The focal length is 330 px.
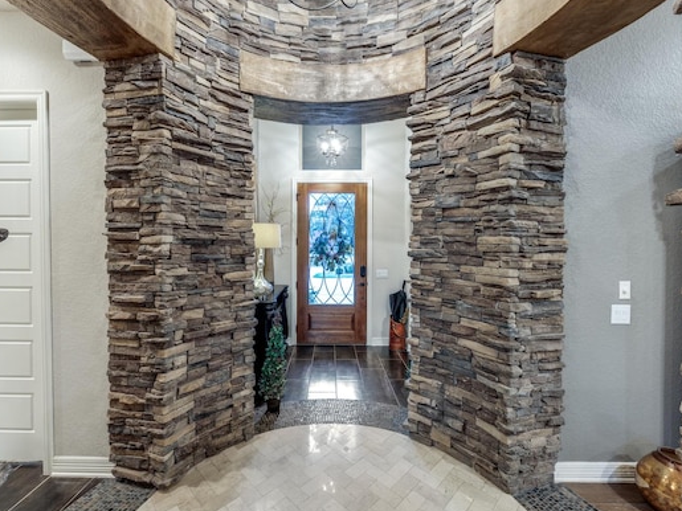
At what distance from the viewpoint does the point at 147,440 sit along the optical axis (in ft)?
5.98

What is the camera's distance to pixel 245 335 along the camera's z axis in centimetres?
221

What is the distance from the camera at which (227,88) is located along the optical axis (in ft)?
6.66

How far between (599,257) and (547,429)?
40.6 inches

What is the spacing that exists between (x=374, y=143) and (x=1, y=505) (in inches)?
182

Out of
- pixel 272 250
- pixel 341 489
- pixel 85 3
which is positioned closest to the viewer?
pixel 85 3

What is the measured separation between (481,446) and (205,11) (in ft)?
10.0

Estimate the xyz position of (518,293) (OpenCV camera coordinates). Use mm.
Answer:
(952, 201, 1821)

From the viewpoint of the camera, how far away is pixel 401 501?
1787 mm

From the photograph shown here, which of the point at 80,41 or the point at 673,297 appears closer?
the point at 80,41

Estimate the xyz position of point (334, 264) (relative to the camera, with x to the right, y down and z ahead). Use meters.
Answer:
(-0.11, 0.11, 4.55)

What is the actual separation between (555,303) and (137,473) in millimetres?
2550

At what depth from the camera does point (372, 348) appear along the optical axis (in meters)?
4.46

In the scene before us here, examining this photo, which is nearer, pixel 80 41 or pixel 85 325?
pixel 80 41

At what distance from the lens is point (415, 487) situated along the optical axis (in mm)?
1877

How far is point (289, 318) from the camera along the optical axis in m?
4.50

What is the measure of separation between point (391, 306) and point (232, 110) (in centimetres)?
329

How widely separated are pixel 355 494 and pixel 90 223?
2.18 meters

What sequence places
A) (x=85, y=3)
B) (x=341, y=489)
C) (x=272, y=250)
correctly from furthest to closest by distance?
(x=272, y=250) → (x=341, y=489) → (x=85, y=3)

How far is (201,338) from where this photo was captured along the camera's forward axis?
6.53 feet

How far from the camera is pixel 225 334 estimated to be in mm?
2114

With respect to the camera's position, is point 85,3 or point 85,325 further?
point 85,325

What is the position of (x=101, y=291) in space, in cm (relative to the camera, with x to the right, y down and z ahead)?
(-145, 22, 191)
